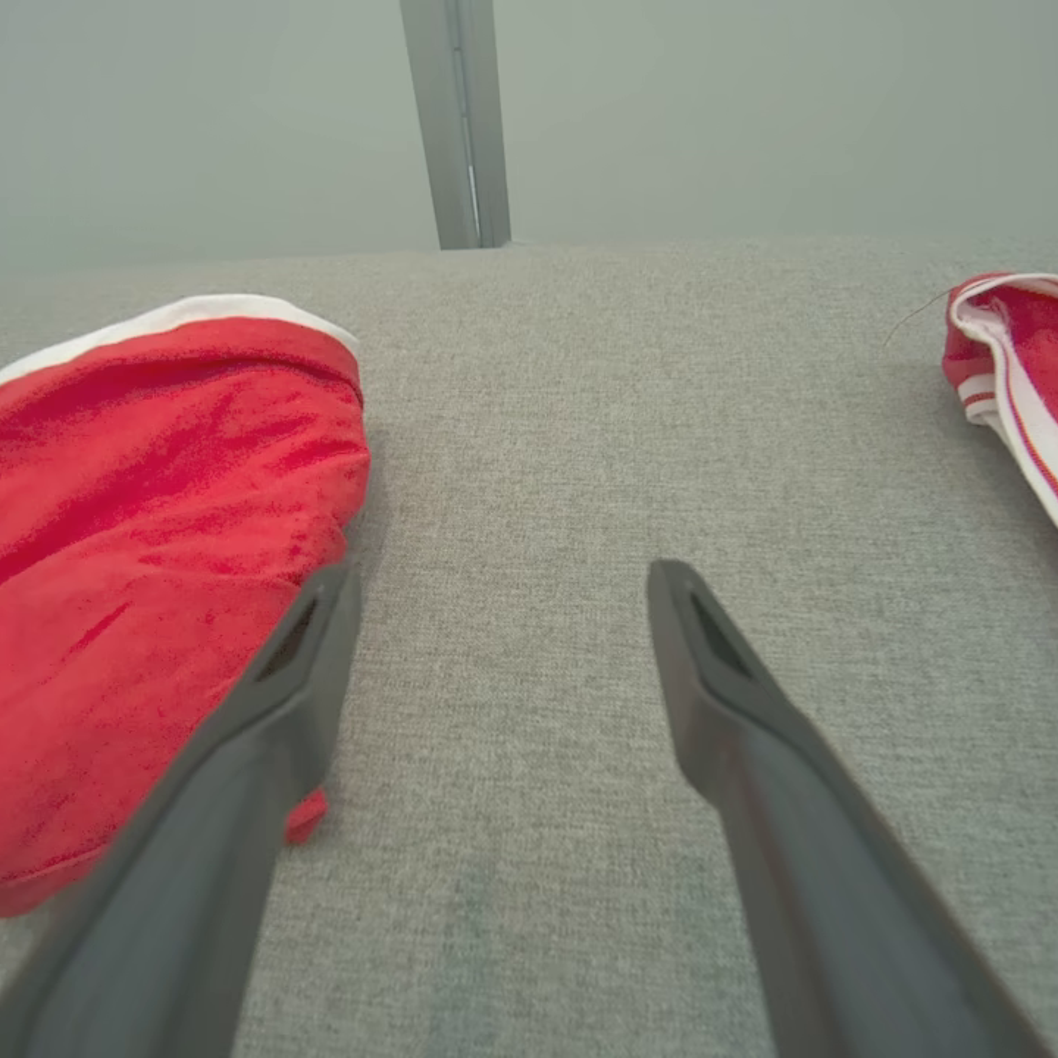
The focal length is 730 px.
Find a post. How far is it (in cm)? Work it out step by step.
Pixel: (456, 119)
Edge pixels: (420, 126), (501, 119)
Size in pixels = √((501 - 420)² + (126 - 119)²) = 81 px
Actual size ≈ 7.2 cm
Distance = focal length · actual size / size in pixels = 730 · 7.2 / 81 = 64.9 cm
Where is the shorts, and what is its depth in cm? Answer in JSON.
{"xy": [37, 588], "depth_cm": 17.1}
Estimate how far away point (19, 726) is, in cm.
14.8
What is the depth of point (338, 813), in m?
0.169
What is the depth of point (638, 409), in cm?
26.0
